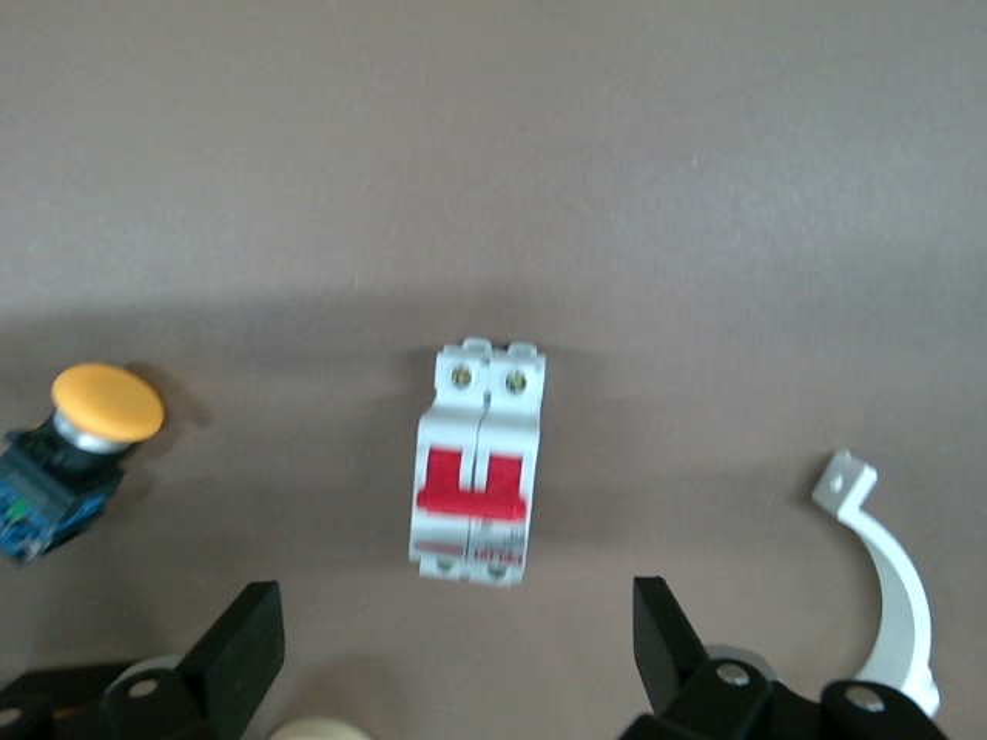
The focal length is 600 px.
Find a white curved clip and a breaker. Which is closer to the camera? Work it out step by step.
White curved clip: at (896, 663), depth ≈ 22.3 cm
Breaker: at (481, 427), depth ≈ 18.5 cm
Depths: 18.5 < 22.3
Closer: breaker
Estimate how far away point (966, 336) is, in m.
0.220
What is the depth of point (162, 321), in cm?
24.4
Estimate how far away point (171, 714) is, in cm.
9.5
